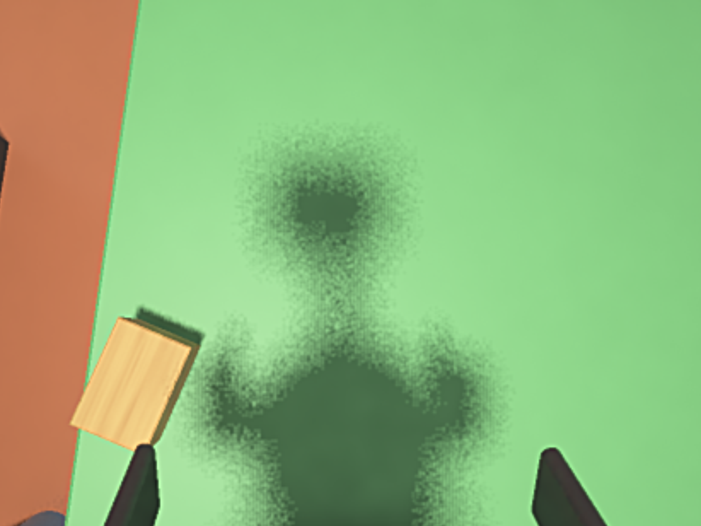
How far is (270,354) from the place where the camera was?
0.321 meters

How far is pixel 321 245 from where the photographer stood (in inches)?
13.06

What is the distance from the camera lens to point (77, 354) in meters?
0.918

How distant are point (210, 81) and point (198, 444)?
197 millimetres

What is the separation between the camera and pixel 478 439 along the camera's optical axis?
1.089 feet

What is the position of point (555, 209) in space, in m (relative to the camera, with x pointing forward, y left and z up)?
(0.353, -0.113, 0.030)

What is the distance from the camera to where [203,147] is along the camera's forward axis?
328 millimetres

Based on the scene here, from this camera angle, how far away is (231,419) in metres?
0.314

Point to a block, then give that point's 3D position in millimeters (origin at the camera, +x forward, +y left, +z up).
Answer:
[135,383], at (265, 97, -54)

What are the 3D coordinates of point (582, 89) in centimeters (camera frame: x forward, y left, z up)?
(36.4, -13.1, 9.9)

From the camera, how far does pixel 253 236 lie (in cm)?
32.7

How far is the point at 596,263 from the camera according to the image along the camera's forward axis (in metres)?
0.353
